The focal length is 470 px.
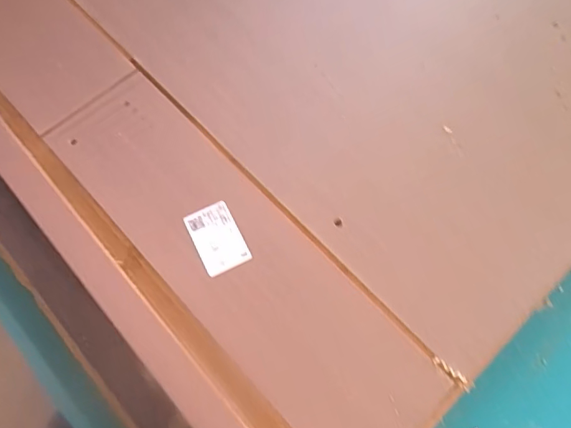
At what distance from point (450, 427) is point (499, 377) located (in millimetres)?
68

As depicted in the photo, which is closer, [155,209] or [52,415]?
[155,209]

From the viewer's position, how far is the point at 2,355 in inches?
51.59

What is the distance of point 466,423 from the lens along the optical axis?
1.385ft

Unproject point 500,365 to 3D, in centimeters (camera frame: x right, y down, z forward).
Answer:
(20.2, 14.2, 44.6)

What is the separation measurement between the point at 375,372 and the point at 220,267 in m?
0.16

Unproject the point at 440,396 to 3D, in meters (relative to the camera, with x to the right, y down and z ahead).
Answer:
(0.124, 0.146, 0.379)

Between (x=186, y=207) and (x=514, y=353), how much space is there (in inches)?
13.44

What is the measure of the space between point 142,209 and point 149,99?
0.12 metres

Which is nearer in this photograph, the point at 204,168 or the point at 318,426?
the point at 318,426

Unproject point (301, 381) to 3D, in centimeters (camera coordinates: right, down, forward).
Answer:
(1.3, 13.7, 38.5)

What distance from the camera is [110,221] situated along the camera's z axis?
17.34 inches

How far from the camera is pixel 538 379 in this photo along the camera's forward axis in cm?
44.5

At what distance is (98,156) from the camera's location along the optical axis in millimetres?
464

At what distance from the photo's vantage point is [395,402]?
1.224 feet

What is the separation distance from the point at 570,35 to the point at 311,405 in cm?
49.0

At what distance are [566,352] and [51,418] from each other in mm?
1237

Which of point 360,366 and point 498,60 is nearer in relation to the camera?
point 360,366

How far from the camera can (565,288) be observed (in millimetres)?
480

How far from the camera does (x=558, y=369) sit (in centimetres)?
45.1

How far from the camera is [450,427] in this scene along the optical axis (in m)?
0.42

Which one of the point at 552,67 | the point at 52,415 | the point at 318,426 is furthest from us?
the point at 52,415

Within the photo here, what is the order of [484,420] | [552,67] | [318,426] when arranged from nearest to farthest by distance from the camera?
[318,426] < [484,420] < [552,67]
